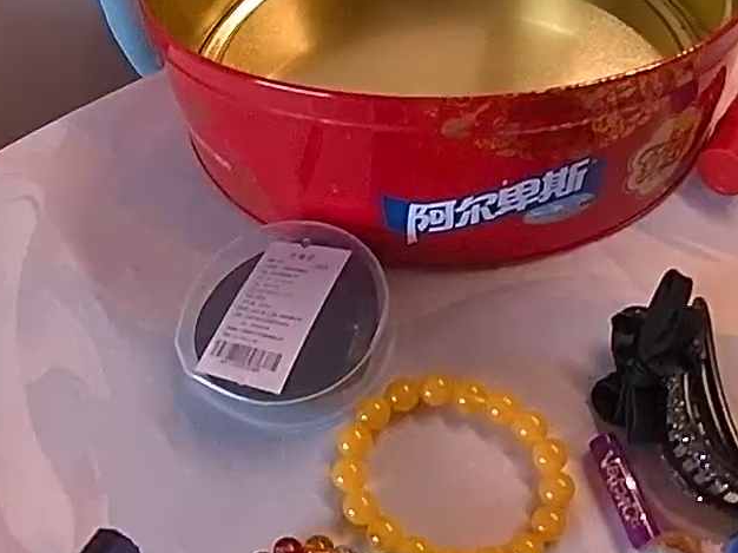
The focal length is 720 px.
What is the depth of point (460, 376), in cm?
25.6
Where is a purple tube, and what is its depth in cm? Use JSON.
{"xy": [611, 471], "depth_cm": 22.8}
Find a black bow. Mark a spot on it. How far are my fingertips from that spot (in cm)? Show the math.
Where the fingertips would meet: at (429, 525), depth ~ 13.1 cm
Black bow: at (650, 337), depth ~ 23.1 cm
Forward = object depth - fingertip depth = 23.1 - 13.1 = 10.0 cm
Right of the fingertips ~ 7.2 cm
Down from the fingertips ~ -3.5 cm
Straight-line distance = sqrt(forward**2 + right**2 + down**2) = sqrt(10.0**2 + 7.2**2 + (-3.5)**2) = 12.8 cm
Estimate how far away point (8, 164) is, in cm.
32.9
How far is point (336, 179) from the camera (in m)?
0.243
